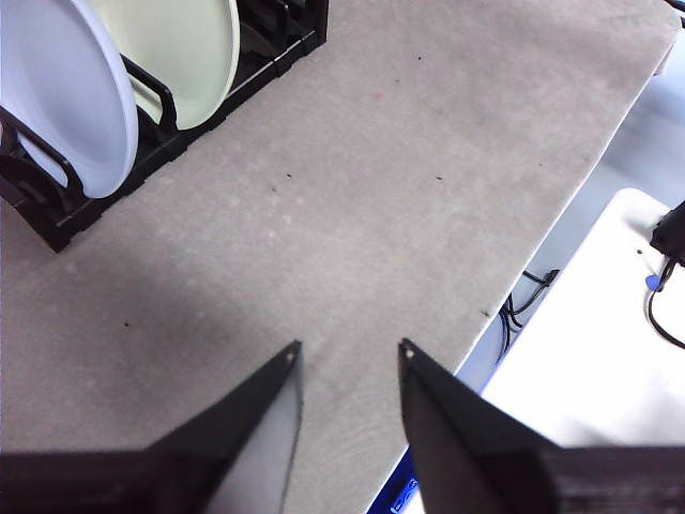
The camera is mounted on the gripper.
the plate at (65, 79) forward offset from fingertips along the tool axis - 351 mm
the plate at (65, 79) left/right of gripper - left
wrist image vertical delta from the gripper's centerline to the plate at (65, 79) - up: 68 mm
